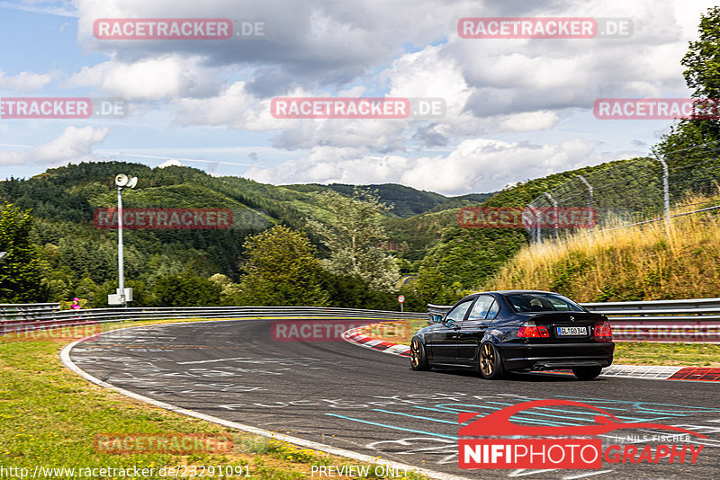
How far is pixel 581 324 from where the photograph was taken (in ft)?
33.0

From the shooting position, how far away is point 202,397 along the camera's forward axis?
906 centimetres

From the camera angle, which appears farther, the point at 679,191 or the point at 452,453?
the point at 679,191

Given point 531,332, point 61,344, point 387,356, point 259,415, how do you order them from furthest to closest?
point 61,344 > point 387,356 > point 531,332 > point 259,415

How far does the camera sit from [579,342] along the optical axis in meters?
9.96

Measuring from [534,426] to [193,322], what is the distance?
32.8 metres

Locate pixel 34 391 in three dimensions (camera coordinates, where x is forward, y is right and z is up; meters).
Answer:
(9.02, -4.40, -2.05)

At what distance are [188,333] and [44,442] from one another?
2047 cm

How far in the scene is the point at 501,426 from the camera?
21.2 feet

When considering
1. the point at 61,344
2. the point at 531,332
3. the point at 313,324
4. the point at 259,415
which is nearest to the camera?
the point at 259,415

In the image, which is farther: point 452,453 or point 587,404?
point 587,404

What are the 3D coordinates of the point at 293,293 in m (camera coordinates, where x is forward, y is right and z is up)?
(60.12, -5.96, -4.83)

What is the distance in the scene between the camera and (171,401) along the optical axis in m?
8.69

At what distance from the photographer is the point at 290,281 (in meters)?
69.9

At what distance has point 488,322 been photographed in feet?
35.1

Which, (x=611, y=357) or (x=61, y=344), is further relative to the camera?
(x=61, y=344)

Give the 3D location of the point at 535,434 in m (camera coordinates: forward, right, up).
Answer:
(5.97, 1.57, -1.74)

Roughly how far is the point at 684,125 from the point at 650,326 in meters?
18.3

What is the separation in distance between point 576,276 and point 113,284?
110 ft

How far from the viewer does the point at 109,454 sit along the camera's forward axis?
5.34 meters

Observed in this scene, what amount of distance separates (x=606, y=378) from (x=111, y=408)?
7242 millimetres

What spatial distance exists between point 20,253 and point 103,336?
167ft

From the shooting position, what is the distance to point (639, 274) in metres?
17.4
